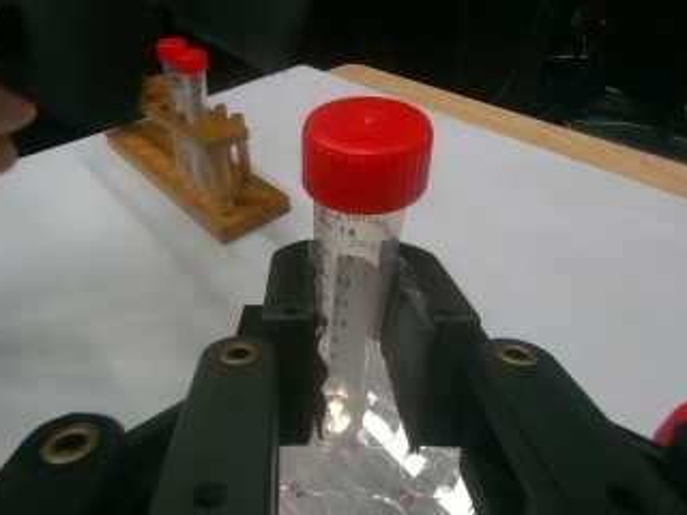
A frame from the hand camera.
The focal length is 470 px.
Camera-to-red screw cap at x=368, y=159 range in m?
roughly 0.057 m
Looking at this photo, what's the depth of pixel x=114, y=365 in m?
roughly 0.267 m
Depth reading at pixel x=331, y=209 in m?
roughly 0.064 m
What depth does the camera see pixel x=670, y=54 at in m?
roughly 1.530 m
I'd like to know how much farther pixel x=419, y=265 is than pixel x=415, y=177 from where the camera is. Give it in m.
roughly 0.026 m
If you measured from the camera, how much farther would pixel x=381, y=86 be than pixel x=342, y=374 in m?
roughly 0.548 m
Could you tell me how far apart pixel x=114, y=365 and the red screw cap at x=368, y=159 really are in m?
roughly 0.263 m
